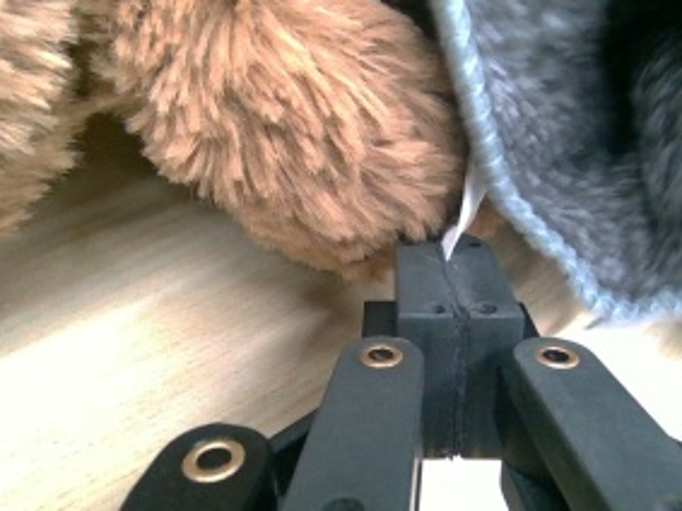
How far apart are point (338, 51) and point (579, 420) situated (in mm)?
84

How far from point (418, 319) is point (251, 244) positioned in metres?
0.066

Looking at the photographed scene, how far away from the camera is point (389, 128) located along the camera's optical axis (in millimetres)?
113

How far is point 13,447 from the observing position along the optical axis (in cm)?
10.1

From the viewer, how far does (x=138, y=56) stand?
0.105m

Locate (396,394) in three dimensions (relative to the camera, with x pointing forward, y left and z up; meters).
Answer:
(0.066, -0.007, -0.017)

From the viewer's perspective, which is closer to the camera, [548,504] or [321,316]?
[548,504]

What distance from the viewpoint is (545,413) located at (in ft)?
0.201

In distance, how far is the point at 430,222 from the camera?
10.7 cm

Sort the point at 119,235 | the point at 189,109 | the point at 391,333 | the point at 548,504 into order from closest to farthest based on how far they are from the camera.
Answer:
the point at 548,504
the point at 391,333
the point at 189,109
the point at 119,235

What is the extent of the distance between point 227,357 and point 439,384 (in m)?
0.054

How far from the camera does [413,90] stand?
9.6 cm

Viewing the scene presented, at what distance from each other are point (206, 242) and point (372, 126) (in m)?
0.051

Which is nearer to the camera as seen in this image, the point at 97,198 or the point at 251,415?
the point at 251,415

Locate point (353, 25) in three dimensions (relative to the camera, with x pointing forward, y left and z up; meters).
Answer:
(0.109, -0.003, 0.048)

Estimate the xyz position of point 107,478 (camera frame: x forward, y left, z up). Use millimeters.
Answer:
(101, 43, -41)

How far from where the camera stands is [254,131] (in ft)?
0.364

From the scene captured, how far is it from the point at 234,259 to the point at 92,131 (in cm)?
5.5

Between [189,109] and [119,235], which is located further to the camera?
[119,235]

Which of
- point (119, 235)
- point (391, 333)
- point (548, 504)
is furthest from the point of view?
point (119, 235)

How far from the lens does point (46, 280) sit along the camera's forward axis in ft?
0.395

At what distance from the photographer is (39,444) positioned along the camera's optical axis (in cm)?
10.2

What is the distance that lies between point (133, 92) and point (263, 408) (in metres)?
0.070
